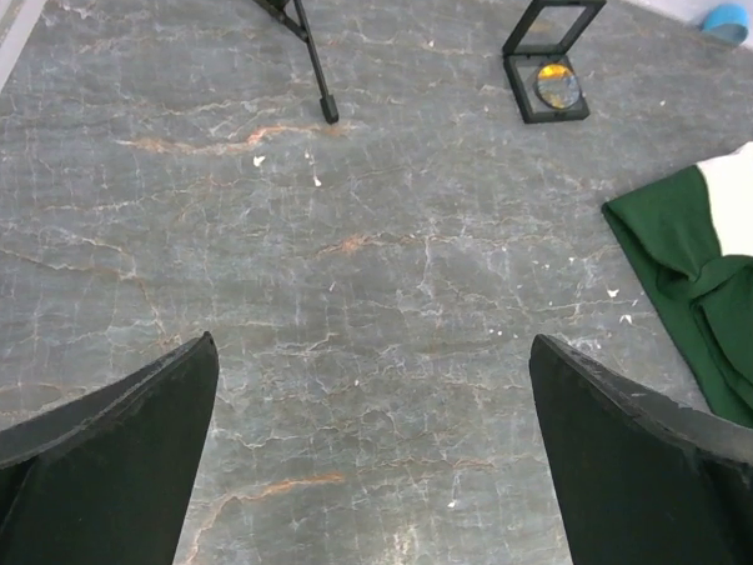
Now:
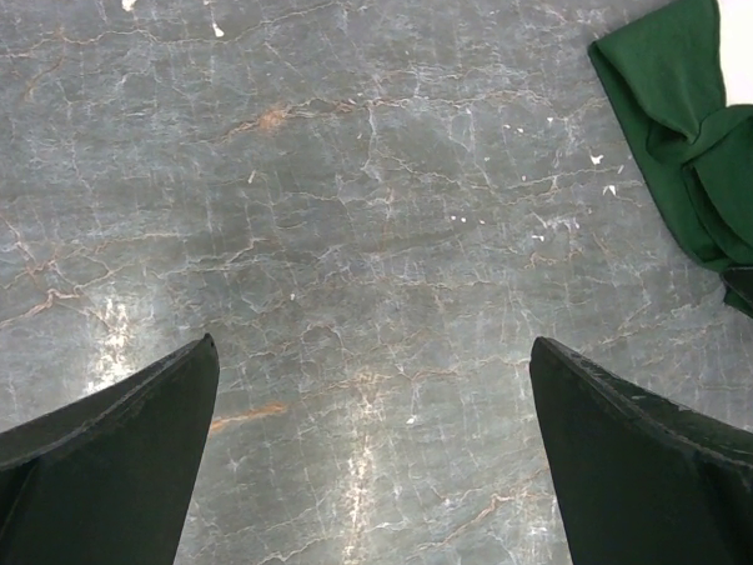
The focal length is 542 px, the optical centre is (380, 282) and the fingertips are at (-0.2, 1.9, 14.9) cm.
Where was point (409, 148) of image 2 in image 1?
[456, 273]
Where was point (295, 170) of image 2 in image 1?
[366, 284]
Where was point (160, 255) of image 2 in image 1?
[257, 339]
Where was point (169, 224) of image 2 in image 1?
[266, 316]
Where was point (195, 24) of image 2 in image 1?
[302, 176]
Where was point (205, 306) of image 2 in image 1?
[286, 383]
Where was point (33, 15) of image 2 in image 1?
[193, 166]
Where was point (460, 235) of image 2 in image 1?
[496, 345]
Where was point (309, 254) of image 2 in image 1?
[372, 349]
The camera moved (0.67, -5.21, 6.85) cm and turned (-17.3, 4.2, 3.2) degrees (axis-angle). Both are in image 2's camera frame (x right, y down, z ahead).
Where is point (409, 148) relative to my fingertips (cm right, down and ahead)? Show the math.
Match in image 1: (456, 273)
Lens distortion: small
With the camera's turn undone = (456, 273) rotated by (17.3, -4.2, -3.2) degrees = (413, 101)
Shift in y = 101 - 148 = -47 px
Pixels from centre = 101 - 282 = -181 px
Depth = (focal length * move down - pixels from centre * move ahead) / shift = (542 * (-5.21) - (-181) * 6.85) / (-47) = (-2823.82 - (-1239.85)) / (-47) = -1583.97 / (-47) = 33.7 cm
Right of the camera = (x - centre x) * depth / focal length = (409 - 380) * 33.7 / 542 = 1.8 cm
Down from the camera = (y - centre y) * depth / focal length = (148 - 282) * 33.7 / 542 = -8.3 cm
Offset = (right, down, depth) - fingertips = (1.8, -8.3, 33.7) - (-0.2, 1.9, 14.9) = (2.0, -10.2, 18.8) cm
If I closed now, would that point be between the fingertips? no
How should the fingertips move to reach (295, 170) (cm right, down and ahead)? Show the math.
Match in image 1: (366, 284)
Lens distortion: small
With the camera's turn undone = (366, 284) rotated by (17.3, -4.2, -3.2) degrees = (320, 117)
Shift in y = 117 - 170 = -53 px
Pixels from centre = 117 - 282 = -165 px
Depth = (focal length * move down - pixels from centre * move ahead) / shift = (542 * (-5.21) - (-165) * 6.85) / (-53) = (-2823.82 - (-1130.25)) / (-53) = -1693.57 / (-53) = 32.0 cm
Right of the camera = (x - centre x) * depth / focal length = (295 - 380) * 32.0 / 542 = -5.0 cm
Down from the camera = (y - centre y) * depth / focal length = (170 - 282) * 32.0 / 542 = -6.6 cm
Offset = (right, down, depth) - fingertips = (-5.0, -6.6, 32.0) - (-0.2, 1.9, 14.9) = (-4.8, -8.5, 17.1) cm
If I closed now, would that point be between the fingertips? no
